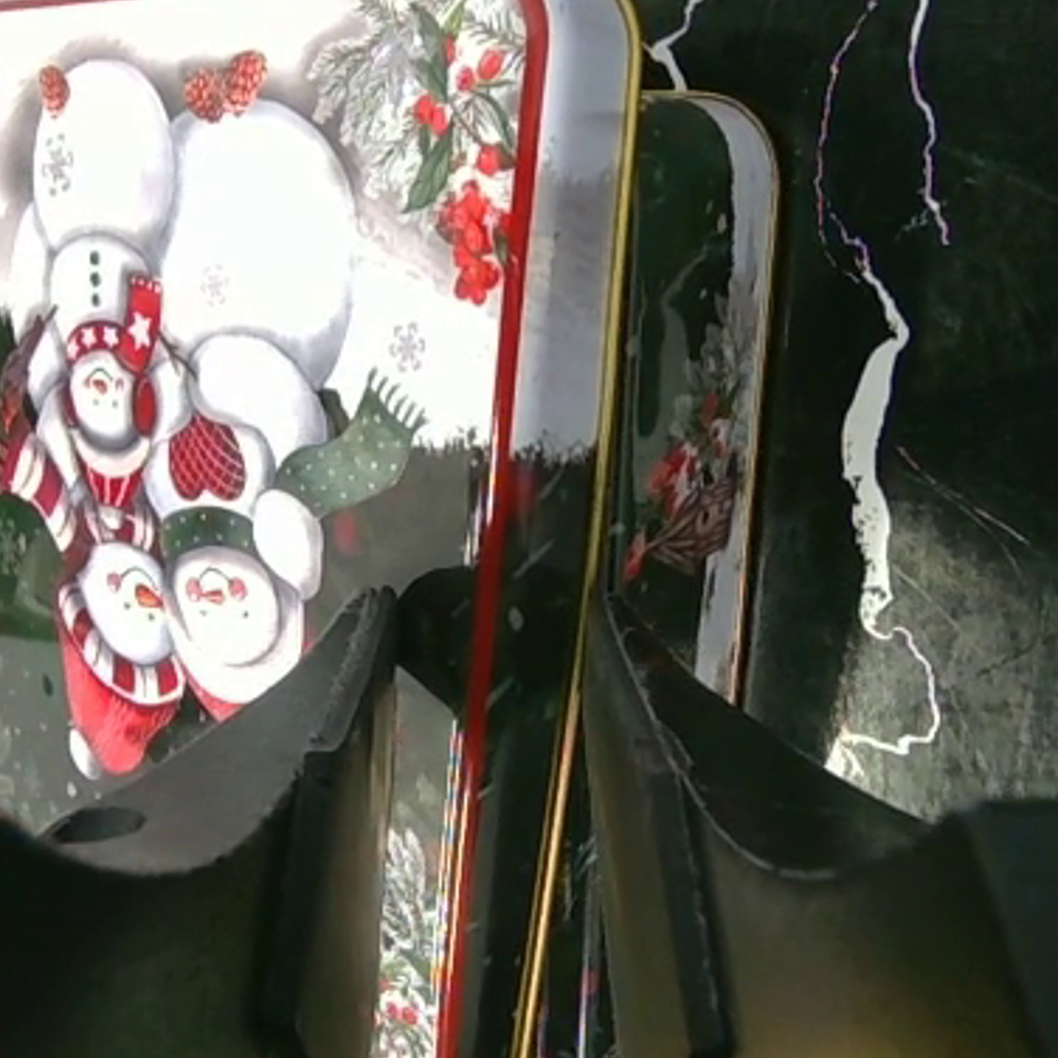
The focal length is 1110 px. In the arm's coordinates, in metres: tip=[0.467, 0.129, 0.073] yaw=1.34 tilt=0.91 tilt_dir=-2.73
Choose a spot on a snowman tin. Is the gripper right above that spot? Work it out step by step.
Snowman tin: at (271, 249)
Going straight down, the gripper lands at: (490, 617)
Error right in the picture ≈ -0.034 m
Error up in the picture ≈ 0.049 m
Picture right, in the arm's axes = (cos(yaw), sin(yaw)) = (cos(1.34), sin(1.34)) = (0.229, 0.973)
Picture up, in the arm's axes = (-sin(yaw), cos(yaw)) = (-0.973, 0.229)
Move = error right × picture right + error up × picture up = -0.034 × (0.229, 0.973) + 0.049 × (-0.973, 0.229) = (-0.055, -0.022) m
Target = tip + move = (0.467, 0.129) + (-0.055, -0.022) = (0.412, 0.107) m
Length of the move = √((-0.055)² + (-0.022)²) = 0.059 m
Lined up (within 0.02 m)? 0.059 ≥ 0.02, so no
